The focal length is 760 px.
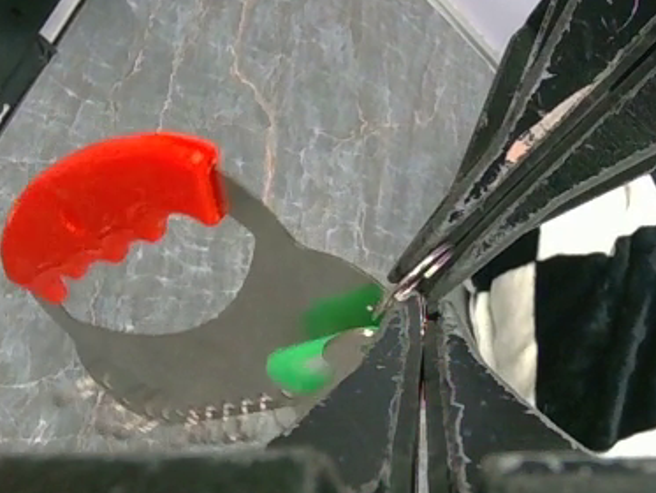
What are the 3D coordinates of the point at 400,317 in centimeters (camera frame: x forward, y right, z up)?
(13.3, 1.3, -1.2)

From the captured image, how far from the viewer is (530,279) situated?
0.597 meters

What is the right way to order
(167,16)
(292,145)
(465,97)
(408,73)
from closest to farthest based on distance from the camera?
(167,16) → (292,145) → (408,73) → (465,97)

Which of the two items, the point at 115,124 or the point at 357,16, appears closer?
the point at 115,124

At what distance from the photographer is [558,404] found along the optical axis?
1.829 feet

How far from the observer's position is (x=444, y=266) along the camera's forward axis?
0.532ft

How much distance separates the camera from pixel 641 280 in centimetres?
56.1

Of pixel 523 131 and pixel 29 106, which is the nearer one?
pixel 523 131

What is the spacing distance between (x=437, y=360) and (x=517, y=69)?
11.0 centimetres

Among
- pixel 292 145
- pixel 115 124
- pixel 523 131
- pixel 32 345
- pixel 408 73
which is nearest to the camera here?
pixel 523 131

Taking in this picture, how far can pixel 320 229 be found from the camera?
0.569 meters

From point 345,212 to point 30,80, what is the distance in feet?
0.778

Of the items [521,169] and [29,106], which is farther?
[29,106]

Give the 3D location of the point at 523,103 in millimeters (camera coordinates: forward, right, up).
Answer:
(147, 39, 29)

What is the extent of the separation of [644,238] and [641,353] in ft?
0.297

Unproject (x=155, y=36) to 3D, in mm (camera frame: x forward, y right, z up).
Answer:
(504, -108, 135)

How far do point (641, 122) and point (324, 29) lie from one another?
49.5cm

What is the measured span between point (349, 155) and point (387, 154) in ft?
0.143

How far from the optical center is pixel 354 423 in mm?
88

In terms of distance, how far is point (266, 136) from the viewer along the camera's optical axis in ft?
1.805

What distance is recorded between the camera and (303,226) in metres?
0.560

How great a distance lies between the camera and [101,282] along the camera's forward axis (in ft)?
1.492

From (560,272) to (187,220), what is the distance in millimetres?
287
